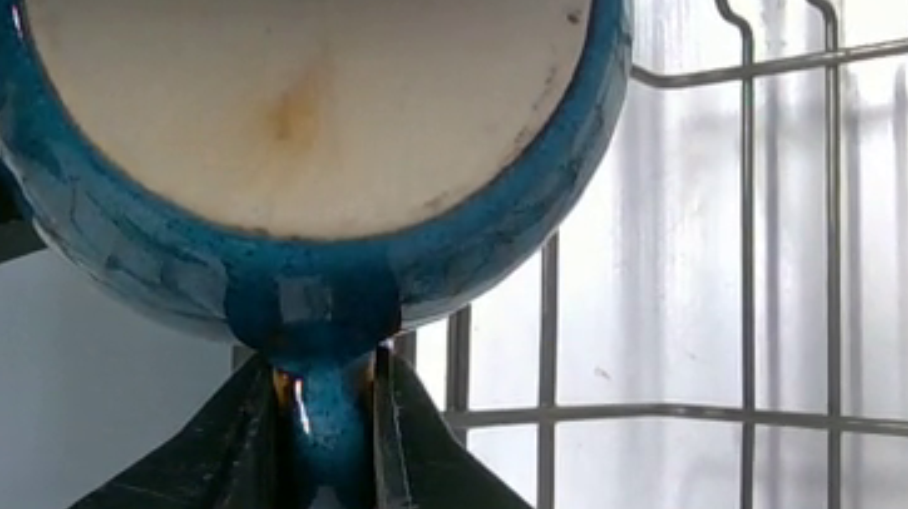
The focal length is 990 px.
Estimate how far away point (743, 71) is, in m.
0.34
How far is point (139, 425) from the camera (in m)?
0.58
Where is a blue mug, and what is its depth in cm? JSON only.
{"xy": [297, 91], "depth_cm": 11.1}
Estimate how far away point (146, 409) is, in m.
0.58
